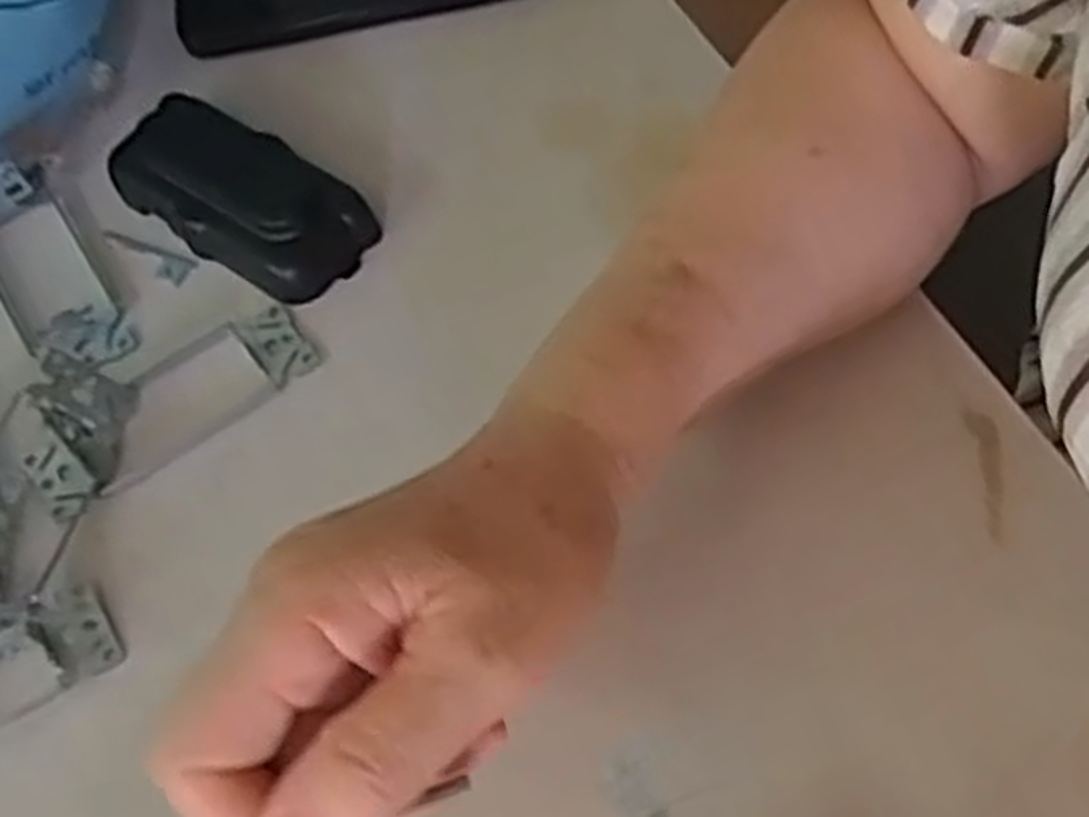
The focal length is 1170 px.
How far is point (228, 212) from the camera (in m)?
0.442
